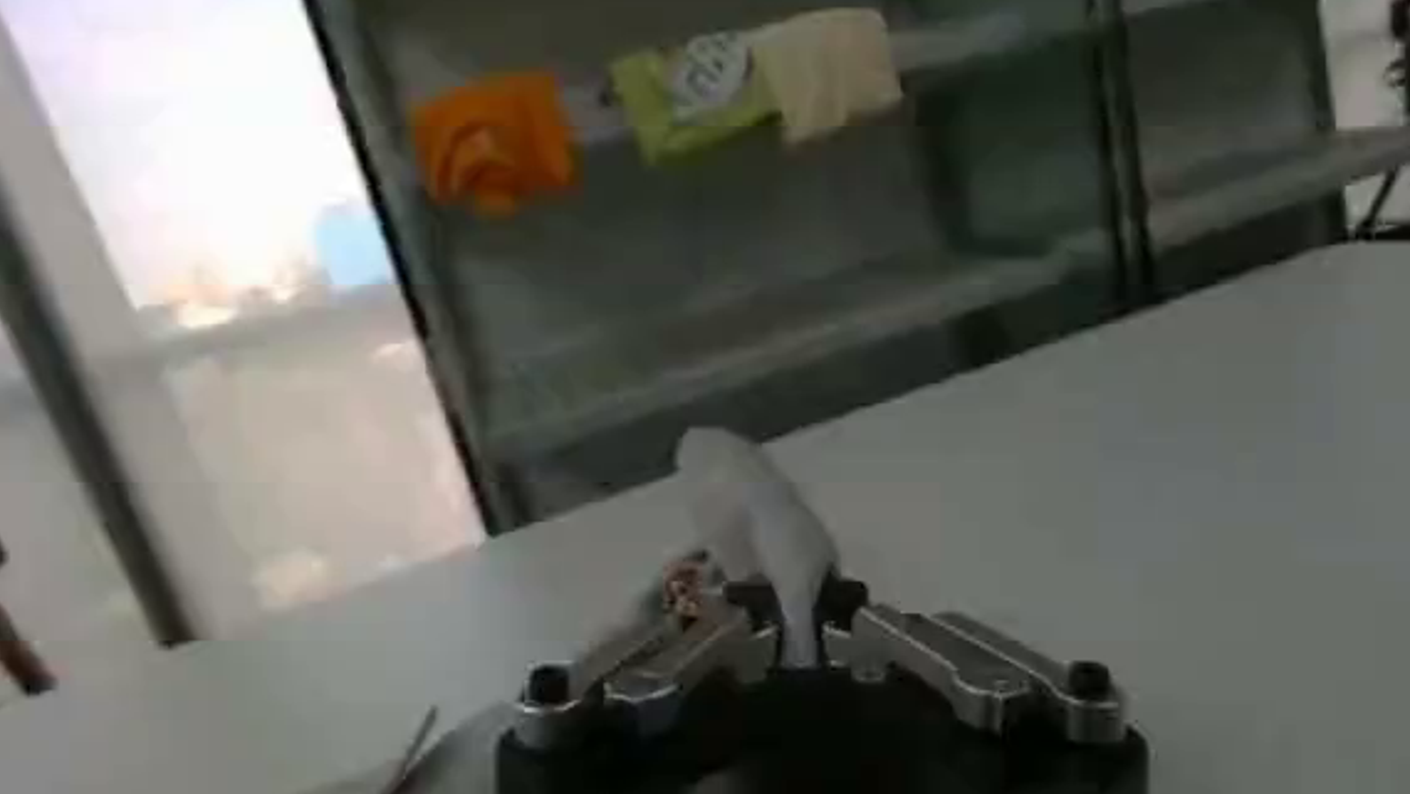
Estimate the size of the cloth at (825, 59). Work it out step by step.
Physical size ≈ 15.3 cm
Edges: (810, 14), (846, 122)
Size in pixels = √((846 − 810)² + (122 − 14)²) = 114 px
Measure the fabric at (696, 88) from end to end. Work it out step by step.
Physical size ≈ 18.4 cm
Edges: (628, 116), (754, 66)
Size in pixels = √((754 − 628)² + (116 − 66)²) = 136 px
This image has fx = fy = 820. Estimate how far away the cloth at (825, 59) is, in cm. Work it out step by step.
Distance from the camera = focal length × physical size ÷ size in pixels = 820 × 15.3 ÷ 114 = 110.1 cm
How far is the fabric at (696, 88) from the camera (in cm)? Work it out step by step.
Distance from the camera = focal length × physical size ÷ size in pixels = 820 × 18.4 ÷ 136 = 110.9 cm
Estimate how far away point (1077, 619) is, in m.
0.32
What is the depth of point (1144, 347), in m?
0.61
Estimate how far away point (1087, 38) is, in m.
1.10
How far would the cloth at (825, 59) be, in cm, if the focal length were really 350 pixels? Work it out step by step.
Distance from the camera = focal length × physical size ÷ size in pixels = 350 × 15.3 ÷ 114 = 47.0 cm
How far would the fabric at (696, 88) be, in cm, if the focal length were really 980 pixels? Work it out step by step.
Distance from the camera = focal length × physical size ÷ size in pixels = 980 × 18.4 ÷ 136 = 132.6 cm
